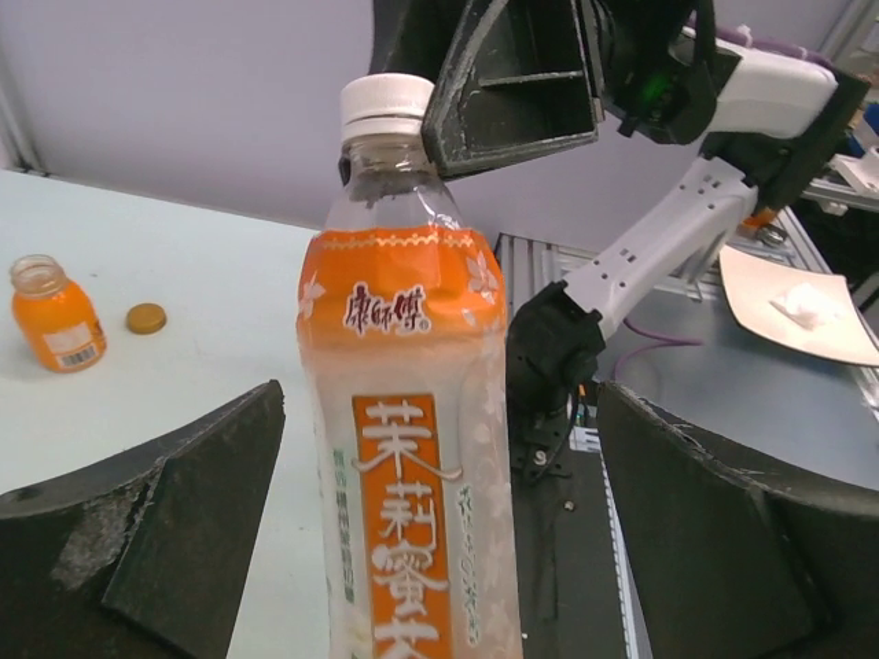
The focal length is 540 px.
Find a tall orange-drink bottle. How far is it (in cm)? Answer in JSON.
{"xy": [401, 287], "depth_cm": 14.0}
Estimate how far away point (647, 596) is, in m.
0.113
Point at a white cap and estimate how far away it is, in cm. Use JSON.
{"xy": [386, 103], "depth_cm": 15.4}
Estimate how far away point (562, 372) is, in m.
0.509
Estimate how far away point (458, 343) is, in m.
0.143
